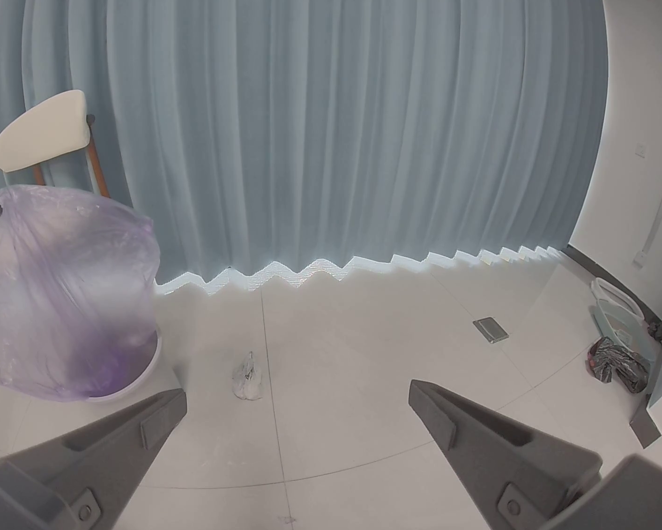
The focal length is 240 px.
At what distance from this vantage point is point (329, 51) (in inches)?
25.08

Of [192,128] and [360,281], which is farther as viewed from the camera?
[360,281]

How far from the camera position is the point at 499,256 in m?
1.35

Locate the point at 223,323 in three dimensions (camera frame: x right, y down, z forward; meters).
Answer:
(-0.364, 0.200, 0.767)

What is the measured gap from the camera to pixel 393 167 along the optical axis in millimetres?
906

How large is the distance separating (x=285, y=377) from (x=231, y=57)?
36.67 inches

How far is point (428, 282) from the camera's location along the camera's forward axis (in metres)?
1.07

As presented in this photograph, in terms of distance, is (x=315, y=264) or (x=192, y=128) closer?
(x=192, y=128)

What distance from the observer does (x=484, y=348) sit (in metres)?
0.75

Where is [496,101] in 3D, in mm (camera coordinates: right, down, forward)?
(726, -698, 830)

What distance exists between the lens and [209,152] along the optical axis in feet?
2.41

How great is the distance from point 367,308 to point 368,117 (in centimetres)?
67.5

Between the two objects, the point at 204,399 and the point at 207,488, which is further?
the point at 204,399

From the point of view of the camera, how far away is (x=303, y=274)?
1045mm

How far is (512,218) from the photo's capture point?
46.53 inches

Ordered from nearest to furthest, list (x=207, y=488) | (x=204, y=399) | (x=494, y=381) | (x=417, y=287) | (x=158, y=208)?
(x=207, y=488), (x=204, y=399), (x=494, y=381), (x=158, y=208), (x=417, y=287)

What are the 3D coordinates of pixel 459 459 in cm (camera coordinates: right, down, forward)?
(4.7, 6.7, 6.5)

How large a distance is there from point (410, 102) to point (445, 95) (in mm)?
164

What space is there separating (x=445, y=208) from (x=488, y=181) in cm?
27.0

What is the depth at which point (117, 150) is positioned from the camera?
583mm

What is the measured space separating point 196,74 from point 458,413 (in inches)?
37.16

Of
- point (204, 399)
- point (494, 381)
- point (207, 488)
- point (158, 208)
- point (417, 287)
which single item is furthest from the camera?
point (417, 287)

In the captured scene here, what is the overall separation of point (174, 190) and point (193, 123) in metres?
0.25
